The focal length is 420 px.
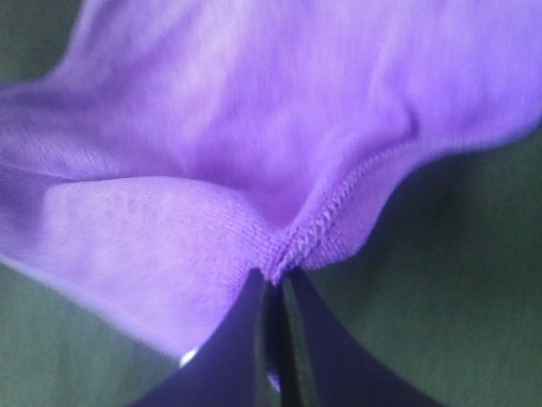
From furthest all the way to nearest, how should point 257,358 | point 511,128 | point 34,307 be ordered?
point 34,307
point 511,128
point 257,358

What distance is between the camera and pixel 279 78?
0.742 feet

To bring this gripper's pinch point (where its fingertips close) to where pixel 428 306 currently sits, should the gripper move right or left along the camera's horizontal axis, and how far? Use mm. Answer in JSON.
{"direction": "right", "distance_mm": 79}

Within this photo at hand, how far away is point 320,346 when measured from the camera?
3.07 inches

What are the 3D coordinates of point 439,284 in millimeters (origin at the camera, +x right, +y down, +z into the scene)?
(84, 48, 213)

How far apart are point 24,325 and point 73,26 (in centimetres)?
21.3

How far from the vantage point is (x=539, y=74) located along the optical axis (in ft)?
0.630

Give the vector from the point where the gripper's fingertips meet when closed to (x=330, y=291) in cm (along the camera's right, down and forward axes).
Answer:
(3.2, 2.5, 11.1)

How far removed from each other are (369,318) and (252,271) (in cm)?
13.3

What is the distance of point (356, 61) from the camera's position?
0.705 ft

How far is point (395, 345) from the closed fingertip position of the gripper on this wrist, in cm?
12.8

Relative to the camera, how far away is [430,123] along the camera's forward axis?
205mm

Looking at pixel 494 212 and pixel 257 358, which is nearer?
pixel 257 358

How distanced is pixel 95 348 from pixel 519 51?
0.979 feet

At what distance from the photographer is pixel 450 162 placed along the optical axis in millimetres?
212

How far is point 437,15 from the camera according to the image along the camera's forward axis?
0.671 ft

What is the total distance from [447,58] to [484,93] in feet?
0.079

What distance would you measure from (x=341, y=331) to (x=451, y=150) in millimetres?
153

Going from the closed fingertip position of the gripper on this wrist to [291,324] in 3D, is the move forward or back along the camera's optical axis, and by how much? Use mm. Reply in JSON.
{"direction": "back", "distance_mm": 32}

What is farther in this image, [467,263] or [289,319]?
[467,263]

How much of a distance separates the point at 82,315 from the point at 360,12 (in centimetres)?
25.5

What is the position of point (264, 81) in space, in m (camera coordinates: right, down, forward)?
(-0.004, -0.057, 0.228)

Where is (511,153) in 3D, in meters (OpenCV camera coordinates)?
(0.114, -0.017, 0.203)

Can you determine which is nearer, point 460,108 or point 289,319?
point 289,319

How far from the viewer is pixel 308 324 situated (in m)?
0.086

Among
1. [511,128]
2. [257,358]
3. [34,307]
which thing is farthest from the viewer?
[34,307]

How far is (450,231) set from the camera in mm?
212
